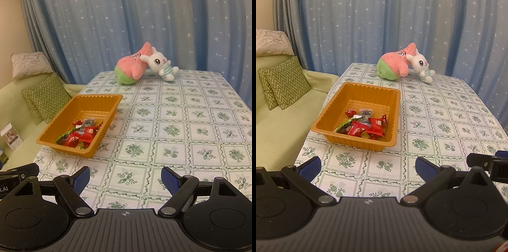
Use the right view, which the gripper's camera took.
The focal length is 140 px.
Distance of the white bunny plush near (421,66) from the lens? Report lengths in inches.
26.9 inches or so.
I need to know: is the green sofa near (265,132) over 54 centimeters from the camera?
yes
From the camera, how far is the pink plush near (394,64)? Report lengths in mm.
Depth: 648 millimeters.
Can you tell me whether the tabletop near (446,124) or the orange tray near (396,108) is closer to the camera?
The orange tray is closer.
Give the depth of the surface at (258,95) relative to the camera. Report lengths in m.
Close to 0.864 meters.
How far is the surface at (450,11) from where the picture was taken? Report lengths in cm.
That's 59.9 centimeters.
